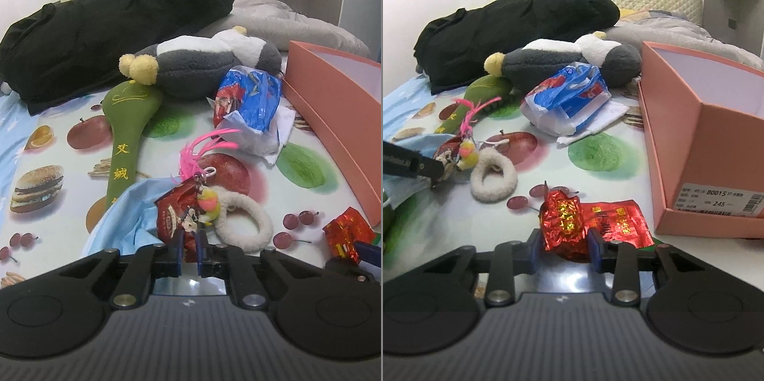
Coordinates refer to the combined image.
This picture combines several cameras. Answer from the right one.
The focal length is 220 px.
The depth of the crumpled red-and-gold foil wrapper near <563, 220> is 0.15 m.
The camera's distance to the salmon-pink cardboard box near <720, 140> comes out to 0.11 m.
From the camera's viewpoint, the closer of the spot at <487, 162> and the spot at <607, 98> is the spot at <487, 162>.
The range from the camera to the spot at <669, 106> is 0.17 m.
